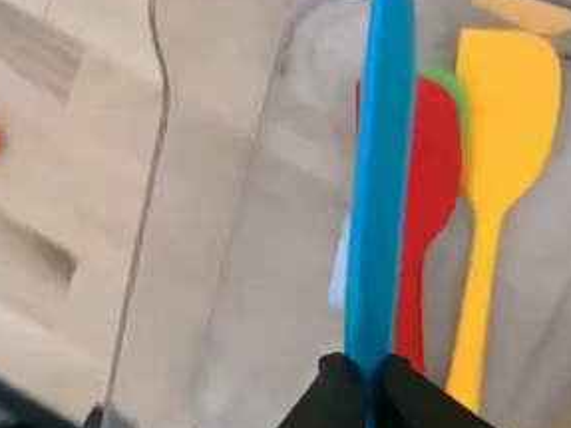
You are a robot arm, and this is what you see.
Judging by eye, the spot at [335, 144] is 27.6 cm from the camera.
Measured point to point, the spot at [251, 168] and the spot at [156, 261] are 6.8 cm apart.
The distance of the spot at [201, 210] from the spot at [271, 255] is about 3.8 cm.
From where the picture was taken, the spot at [251, 168] is about 28.8 cm away.
The spot at [271, 255] appears at a camera distance of 29.5 cm.
The estimated depth of the spot at [201, 210] from the camera is 29.9 cm.
Judging by eye, the spot at [156, 261] is 31.2 cm from the camera.
Along the camera's viewing axis, the spot at [14, 247] is 33.2 cm out.
